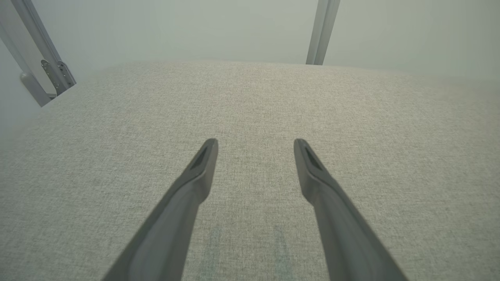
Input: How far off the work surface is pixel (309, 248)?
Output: 0.0 in
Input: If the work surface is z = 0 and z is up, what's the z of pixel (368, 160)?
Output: 0.0 in
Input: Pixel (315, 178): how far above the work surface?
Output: 3.6 in
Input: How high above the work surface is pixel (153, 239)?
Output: 3.7 in
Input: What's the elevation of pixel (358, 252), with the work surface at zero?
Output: 3.8 in
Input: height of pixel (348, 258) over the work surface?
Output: 3.7 in
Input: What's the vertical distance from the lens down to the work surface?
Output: 6.2 in
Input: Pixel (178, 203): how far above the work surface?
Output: 3.6 in
